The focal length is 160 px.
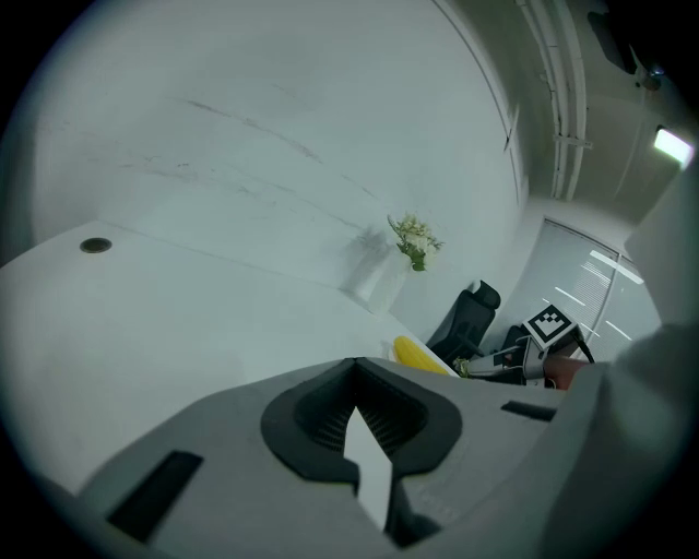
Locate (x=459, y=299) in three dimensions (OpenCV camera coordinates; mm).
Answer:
(932, 173, 1273)

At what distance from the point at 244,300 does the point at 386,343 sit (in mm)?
330

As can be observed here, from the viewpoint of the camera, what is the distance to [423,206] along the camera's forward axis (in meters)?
0.609

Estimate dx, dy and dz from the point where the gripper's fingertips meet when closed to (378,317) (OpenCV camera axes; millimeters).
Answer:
(81, 70, 418)

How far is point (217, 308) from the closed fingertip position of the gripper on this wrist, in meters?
0.244

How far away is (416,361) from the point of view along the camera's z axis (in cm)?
29.8

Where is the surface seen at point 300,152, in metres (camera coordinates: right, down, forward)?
(-0.124, -0.315, 0.339)

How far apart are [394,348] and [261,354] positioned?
27.2cm

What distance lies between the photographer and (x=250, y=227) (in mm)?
364

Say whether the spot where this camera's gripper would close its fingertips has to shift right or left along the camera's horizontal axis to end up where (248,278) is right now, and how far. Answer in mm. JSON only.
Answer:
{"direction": "left", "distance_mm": 242}

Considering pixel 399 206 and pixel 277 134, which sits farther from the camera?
pixel 399 206

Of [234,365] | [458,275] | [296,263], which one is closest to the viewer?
[234,365]

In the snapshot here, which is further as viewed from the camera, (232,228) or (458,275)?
(458,275)

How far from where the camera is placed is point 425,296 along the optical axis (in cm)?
93.9

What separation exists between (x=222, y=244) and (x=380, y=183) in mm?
486

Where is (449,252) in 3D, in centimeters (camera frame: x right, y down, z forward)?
(56.4, -15.5, 86.2)

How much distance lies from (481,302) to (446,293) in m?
0.569

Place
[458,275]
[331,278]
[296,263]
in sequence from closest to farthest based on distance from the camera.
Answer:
[296,263] → [331,278] → [458,275]

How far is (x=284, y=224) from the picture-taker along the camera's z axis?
0.404 metres

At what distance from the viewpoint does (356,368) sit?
9.7cm

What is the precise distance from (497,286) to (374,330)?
7.322 feet

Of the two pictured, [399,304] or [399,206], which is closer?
[399,206]

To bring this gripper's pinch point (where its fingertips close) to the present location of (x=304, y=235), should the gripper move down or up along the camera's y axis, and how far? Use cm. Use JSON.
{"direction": "up", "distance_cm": 17.8}

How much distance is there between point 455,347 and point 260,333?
1.320 m

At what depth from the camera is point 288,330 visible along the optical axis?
268 mm

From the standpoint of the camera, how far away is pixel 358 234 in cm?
52.8

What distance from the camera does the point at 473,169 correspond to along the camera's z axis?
2.193 ft
